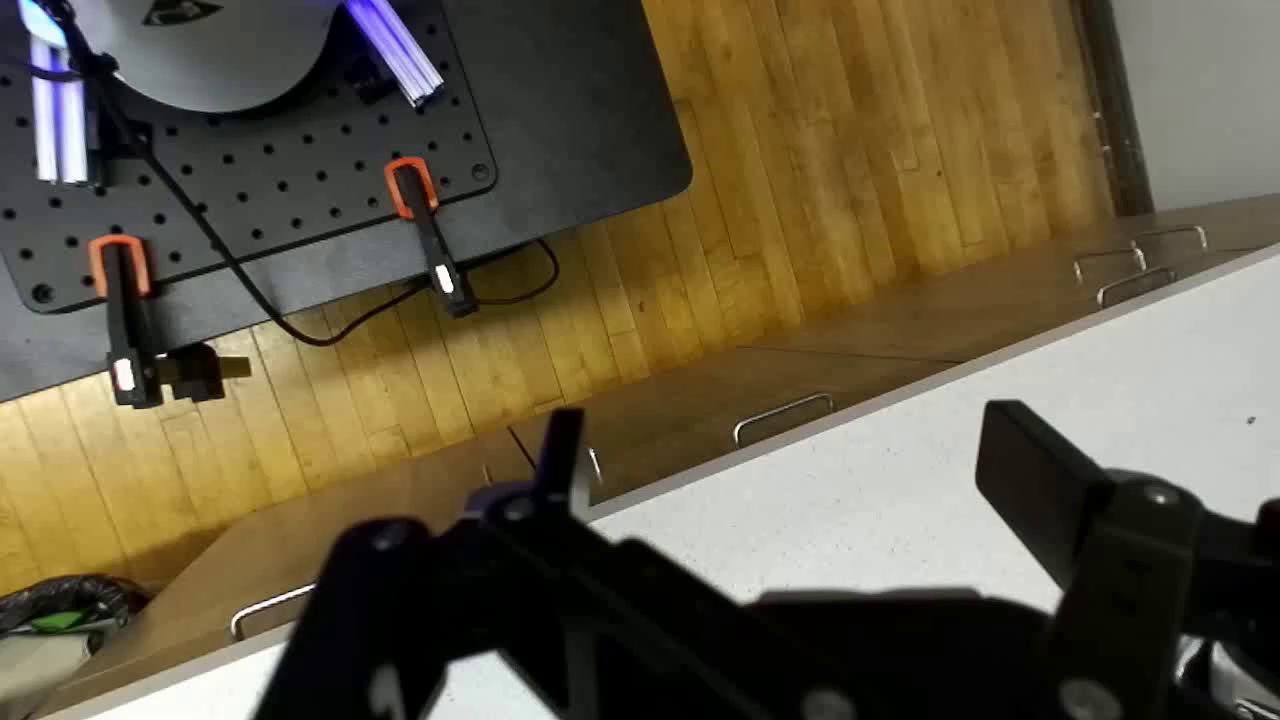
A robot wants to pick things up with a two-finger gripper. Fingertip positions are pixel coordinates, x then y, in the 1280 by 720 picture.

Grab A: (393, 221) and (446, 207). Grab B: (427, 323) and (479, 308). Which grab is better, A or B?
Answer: A

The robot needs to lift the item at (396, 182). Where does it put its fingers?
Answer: [[387, 245], [466, 210]]

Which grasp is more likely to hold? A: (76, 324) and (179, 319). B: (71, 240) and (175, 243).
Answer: A

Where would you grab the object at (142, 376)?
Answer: [[98, 324], [158, 317]]

